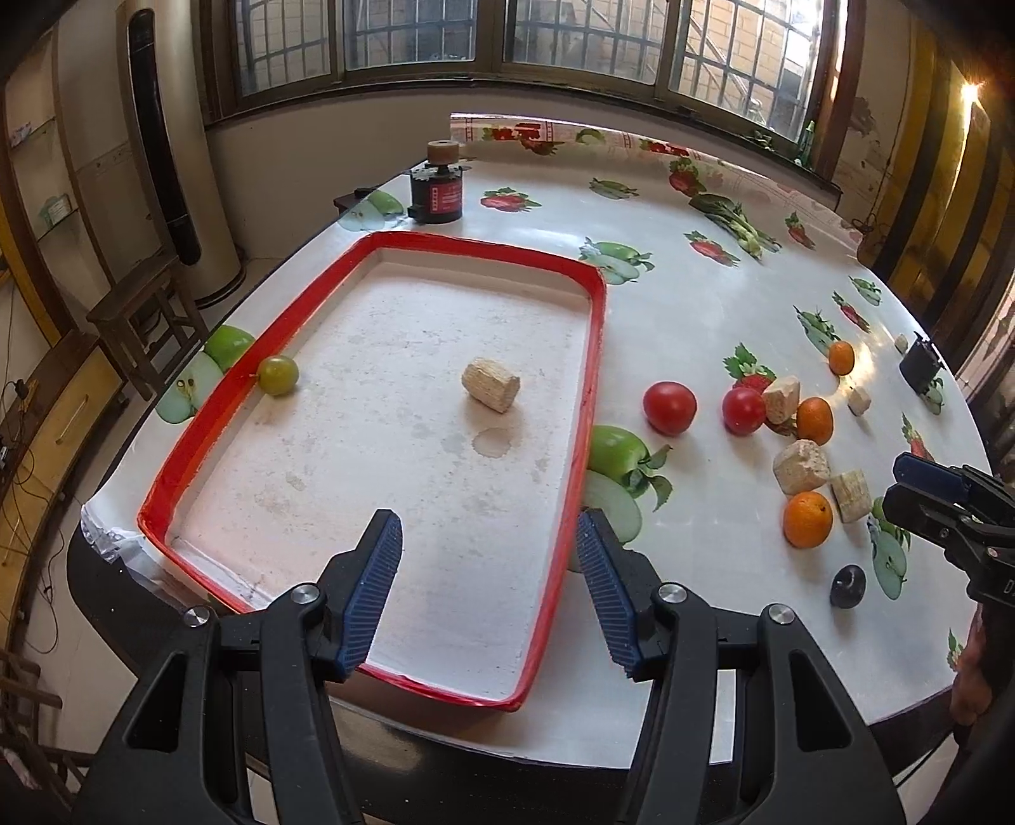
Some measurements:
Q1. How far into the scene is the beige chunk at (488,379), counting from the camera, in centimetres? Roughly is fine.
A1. ~21 cm

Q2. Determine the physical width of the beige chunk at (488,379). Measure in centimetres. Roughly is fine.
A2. ~3 cm

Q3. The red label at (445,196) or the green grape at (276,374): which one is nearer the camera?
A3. the green grape

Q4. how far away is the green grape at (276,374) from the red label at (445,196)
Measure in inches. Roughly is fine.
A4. ~11 in

